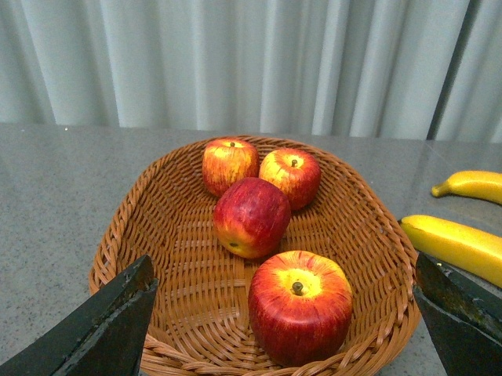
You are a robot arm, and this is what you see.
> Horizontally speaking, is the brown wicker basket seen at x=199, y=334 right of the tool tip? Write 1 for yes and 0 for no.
0
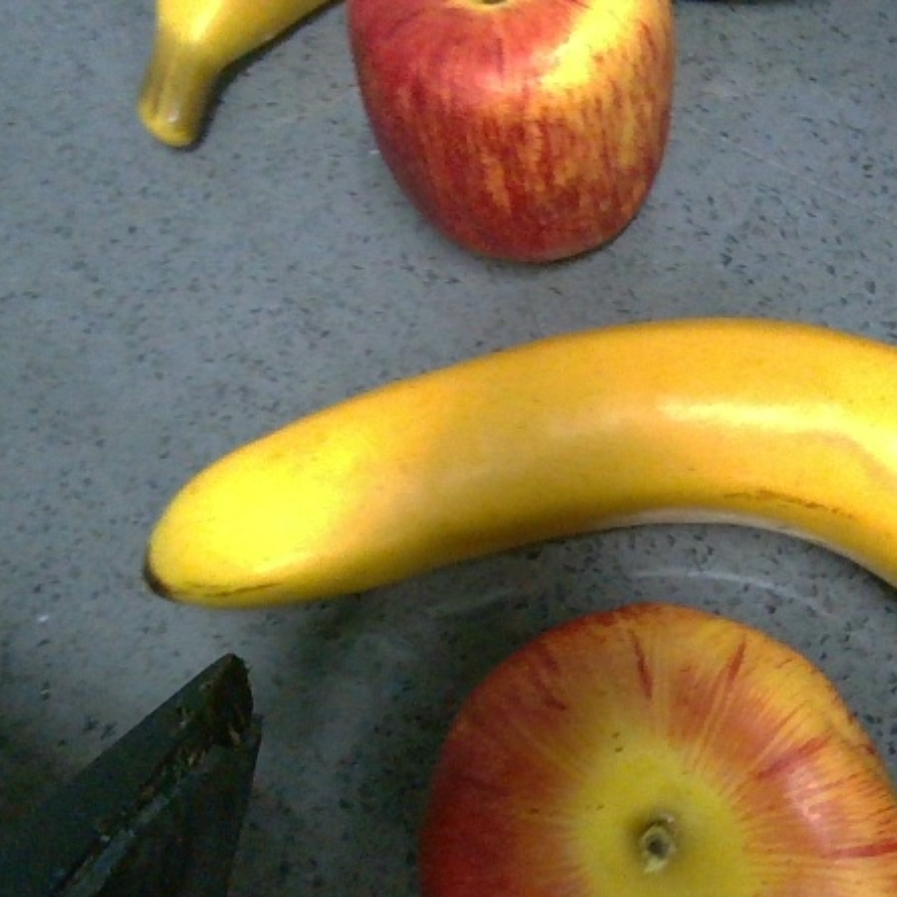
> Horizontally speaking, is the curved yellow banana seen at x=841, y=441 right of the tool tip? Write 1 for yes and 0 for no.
1
